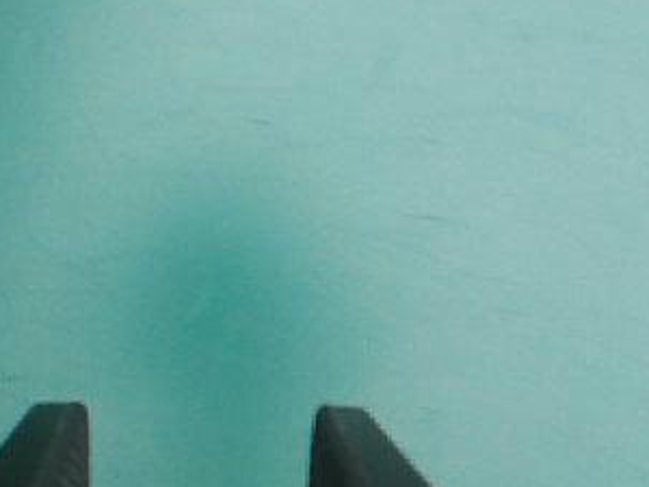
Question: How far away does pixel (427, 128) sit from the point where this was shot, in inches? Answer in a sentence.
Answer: Pixel (427, 128) appears at a camera distance of 11.5 inches.

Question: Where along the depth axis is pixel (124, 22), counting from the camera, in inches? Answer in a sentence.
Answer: Pixel (124, 22) appears at a camera distance of 11.1 inches.

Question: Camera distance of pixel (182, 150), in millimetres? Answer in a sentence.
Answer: Seen from the camera, pixel (182, 150) lies at a depth of 287 millimetres.

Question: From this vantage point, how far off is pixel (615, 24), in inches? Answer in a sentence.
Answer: Pixel (615, 24) has a depth from the camera of 11.6 inches.

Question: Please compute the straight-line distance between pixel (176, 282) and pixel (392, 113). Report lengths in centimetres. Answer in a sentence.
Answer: Taking depth into account, pixel (176, 282) and pixel (392, 113) are 7.4 centimetres apart.

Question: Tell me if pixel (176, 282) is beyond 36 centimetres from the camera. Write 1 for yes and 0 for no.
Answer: 0

